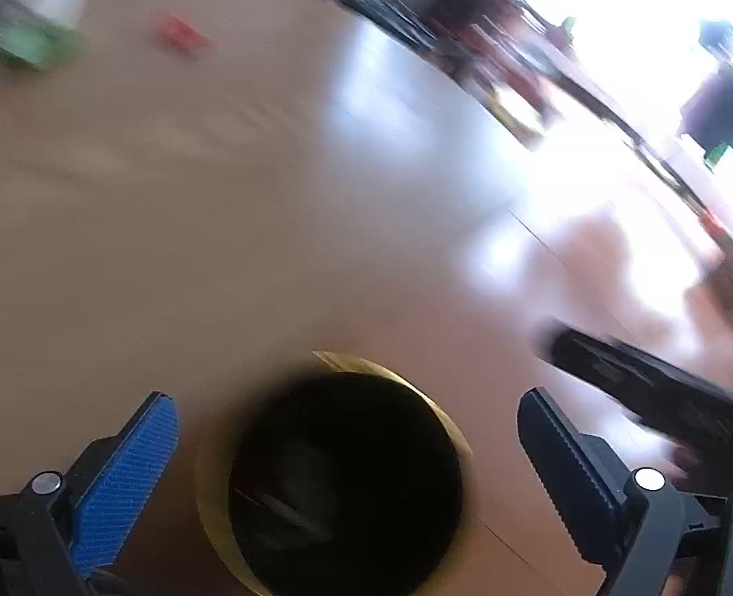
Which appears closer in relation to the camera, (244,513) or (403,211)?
(403,211)

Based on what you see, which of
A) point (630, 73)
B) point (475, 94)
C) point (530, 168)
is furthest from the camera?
point (630, 73)

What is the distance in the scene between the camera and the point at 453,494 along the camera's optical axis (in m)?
0.380

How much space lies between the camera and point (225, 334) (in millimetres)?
162

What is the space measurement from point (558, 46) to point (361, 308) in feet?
6.450

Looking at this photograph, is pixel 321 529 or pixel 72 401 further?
pixel 321 529

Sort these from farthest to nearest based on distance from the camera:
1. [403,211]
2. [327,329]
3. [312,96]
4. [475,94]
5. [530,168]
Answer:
1. [475,94]
2. [530,168]
3. [312,96]
4. [403,211]
5. [327,329]

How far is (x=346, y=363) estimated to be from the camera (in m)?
0.402

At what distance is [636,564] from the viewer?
46 mm

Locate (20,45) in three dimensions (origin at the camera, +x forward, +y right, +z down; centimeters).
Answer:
(18.8, -25.6, -18.5)

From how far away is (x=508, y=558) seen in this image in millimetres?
600

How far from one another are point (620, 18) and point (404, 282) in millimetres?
3291

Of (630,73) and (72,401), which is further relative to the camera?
(630,73)

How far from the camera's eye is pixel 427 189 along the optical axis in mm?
275

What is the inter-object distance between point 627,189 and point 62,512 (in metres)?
2.595

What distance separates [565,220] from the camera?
1.379 metres

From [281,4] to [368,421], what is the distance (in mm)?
504

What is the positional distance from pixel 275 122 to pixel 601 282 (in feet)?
4.342

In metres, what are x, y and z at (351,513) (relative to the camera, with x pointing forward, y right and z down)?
(0.499, -0.017, 0.282)

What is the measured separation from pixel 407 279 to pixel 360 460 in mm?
353

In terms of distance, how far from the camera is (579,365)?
0.155 meters

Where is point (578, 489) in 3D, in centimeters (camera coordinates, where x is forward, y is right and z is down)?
(7.4, 4.5, 4.1)

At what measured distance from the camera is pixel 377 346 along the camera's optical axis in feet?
2.612
